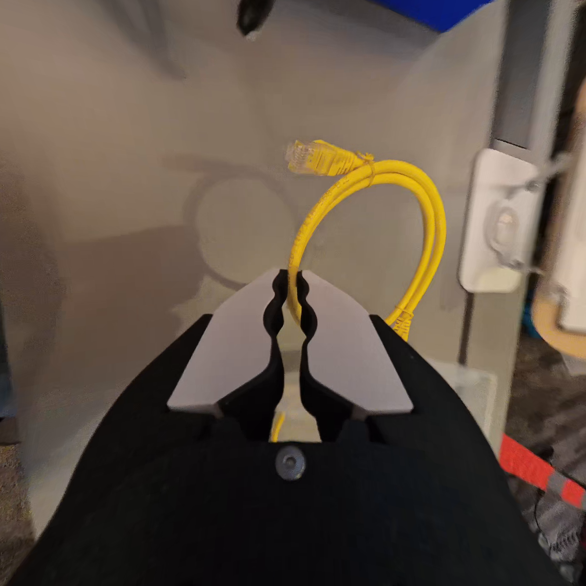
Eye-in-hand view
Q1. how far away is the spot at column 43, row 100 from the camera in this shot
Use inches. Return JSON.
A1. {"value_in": 7.4}

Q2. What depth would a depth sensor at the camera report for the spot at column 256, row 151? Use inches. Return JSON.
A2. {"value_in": 10.0}

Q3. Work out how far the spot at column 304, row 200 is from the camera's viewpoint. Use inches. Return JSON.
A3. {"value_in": 11.2}

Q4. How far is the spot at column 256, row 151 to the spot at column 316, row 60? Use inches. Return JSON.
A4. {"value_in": 4.8}

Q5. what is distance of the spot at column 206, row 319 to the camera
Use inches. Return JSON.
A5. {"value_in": 3.6}

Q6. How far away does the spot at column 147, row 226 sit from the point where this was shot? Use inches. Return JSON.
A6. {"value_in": 9.0}

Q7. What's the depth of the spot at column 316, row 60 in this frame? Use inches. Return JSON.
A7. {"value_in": 10.4}

